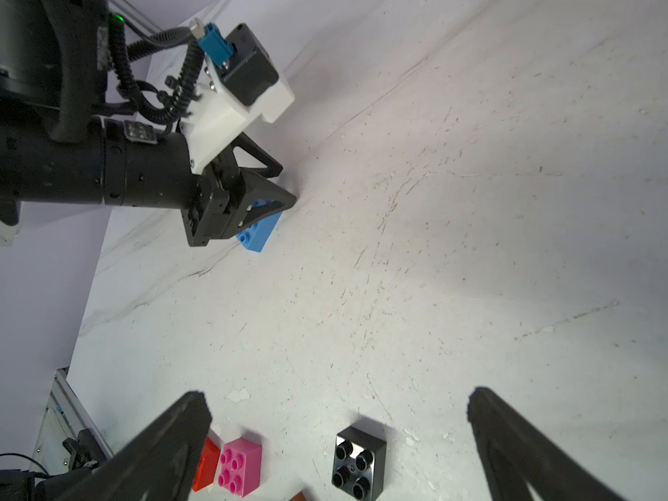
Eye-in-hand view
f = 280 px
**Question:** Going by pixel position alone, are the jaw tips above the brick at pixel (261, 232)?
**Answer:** No.

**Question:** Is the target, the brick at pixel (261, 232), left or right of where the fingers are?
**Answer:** Left for the brick at pixel (261, 232).

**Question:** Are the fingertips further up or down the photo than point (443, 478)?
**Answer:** In the photo, the fingertips appear further up.

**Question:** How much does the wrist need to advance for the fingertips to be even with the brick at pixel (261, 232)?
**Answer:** Close to 0.212 m.

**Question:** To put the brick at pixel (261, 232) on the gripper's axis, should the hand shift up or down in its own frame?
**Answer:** It's down in the gripper's frame.

